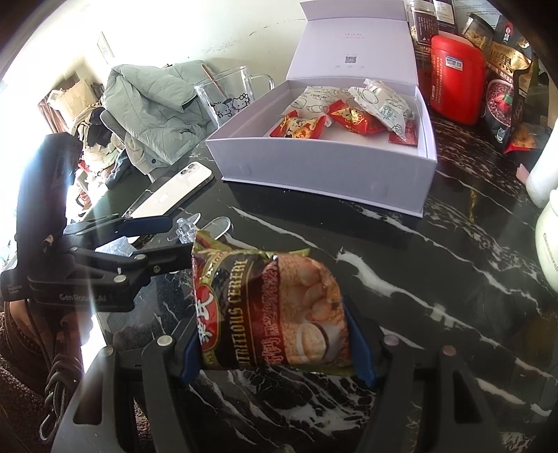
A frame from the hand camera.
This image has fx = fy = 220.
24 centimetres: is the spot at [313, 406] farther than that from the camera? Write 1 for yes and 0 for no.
0
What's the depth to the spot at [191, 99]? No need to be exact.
0.63 metres.
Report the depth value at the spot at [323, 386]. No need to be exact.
It's about 0.11 metres away.
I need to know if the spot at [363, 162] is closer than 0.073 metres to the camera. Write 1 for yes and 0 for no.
0
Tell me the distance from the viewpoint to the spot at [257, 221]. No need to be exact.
Its depth is about 0.20 metres.
